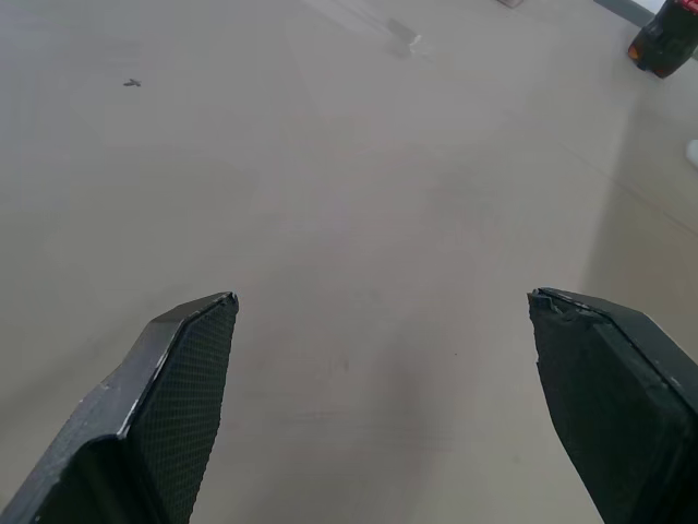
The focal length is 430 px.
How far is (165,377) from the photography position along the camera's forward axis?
6.4 centimetres

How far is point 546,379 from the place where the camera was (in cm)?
8.9

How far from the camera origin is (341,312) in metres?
0.176

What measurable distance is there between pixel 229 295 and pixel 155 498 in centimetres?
4.5

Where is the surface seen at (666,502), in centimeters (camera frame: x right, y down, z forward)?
(4.4, 3.3, 5.7)

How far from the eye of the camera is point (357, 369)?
16.0cm

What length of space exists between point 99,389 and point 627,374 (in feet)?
0.255

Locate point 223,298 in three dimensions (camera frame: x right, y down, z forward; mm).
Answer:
(-26, 8, 95)

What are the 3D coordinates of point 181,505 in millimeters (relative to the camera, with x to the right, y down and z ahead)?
(-26, 39, 68)

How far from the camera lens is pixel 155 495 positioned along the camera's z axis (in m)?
0.061

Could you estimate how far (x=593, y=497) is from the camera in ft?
0.233

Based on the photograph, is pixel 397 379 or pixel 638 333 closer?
pixel 638 333

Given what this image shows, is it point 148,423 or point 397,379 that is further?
point 397,379

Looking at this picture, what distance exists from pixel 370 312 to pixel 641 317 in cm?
11.5

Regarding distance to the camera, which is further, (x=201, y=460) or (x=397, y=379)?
(x=397, y=379)

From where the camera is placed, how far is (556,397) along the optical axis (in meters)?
0.084

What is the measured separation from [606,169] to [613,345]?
12.96 inches

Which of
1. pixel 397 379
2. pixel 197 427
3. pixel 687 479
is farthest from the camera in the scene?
pixel 397 379

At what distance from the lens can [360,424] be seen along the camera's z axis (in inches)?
5.64

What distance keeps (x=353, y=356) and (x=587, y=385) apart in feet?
0.328

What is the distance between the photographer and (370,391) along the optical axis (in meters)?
0.155

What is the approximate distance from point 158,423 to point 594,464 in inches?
2.75

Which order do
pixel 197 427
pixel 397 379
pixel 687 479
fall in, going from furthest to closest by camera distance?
1. pixel 397 379
2. pixel 197 427
3. pixel 687 479
